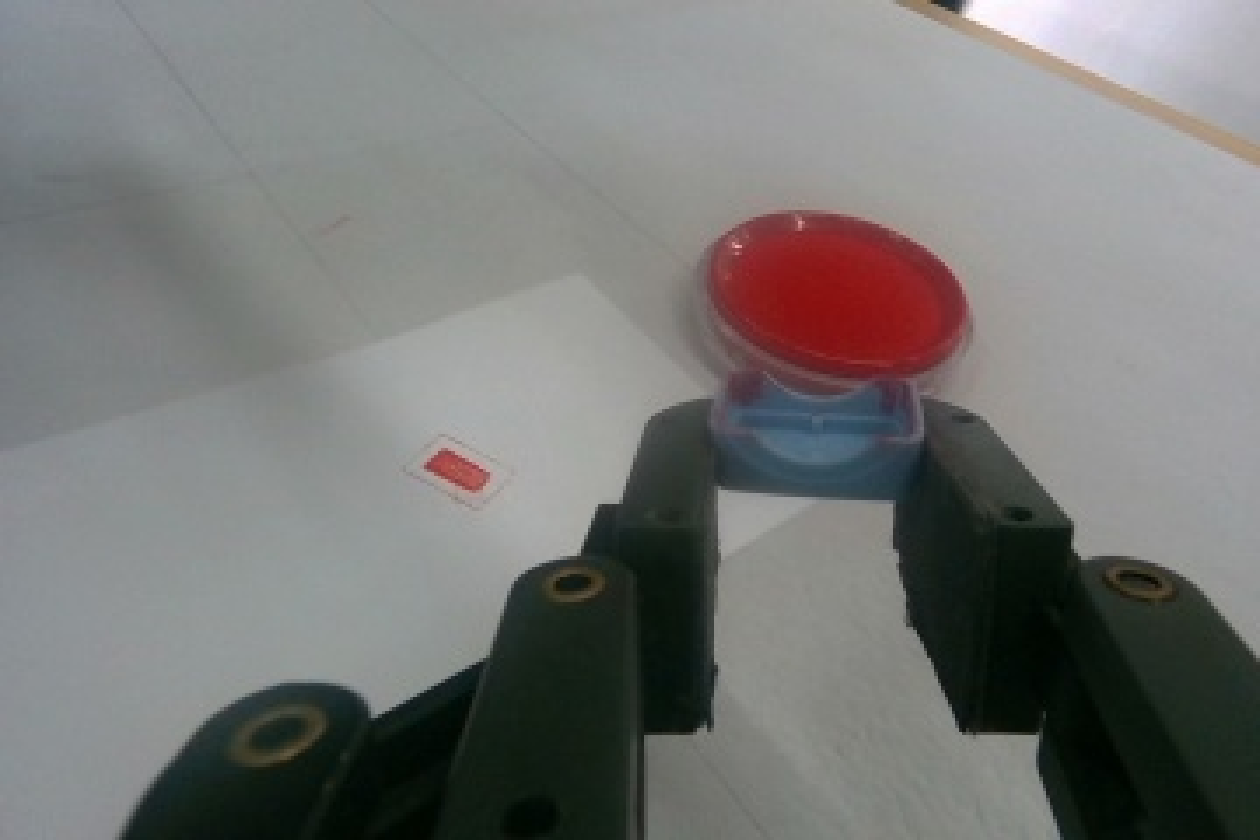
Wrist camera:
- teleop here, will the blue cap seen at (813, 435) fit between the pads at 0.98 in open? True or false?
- true
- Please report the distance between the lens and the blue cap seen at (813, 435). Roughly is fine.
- 3 in
